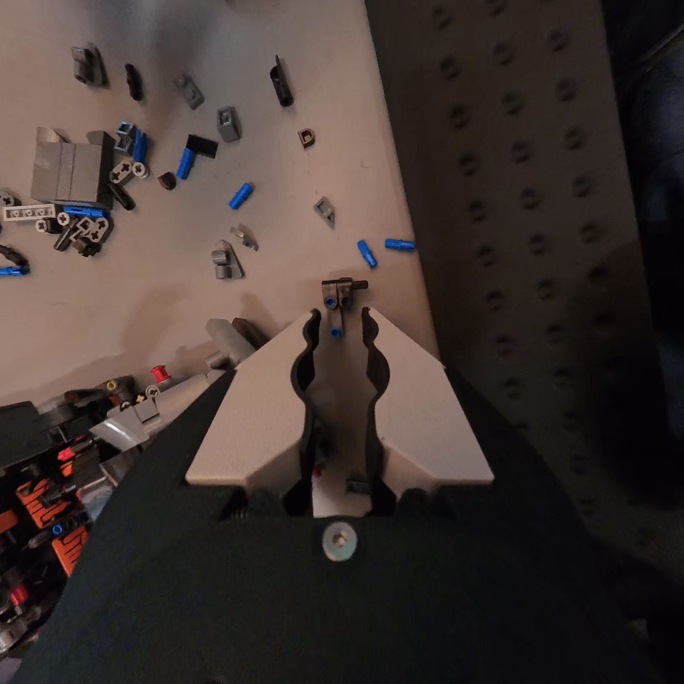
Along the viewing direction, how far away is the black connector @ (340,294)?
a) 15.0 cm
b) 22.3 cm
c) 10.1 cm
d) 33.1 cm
a
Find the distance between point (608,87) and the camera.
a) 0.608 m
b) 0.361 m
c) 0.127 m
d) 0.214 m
c
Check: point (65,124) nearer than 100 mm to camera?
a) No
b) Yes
a
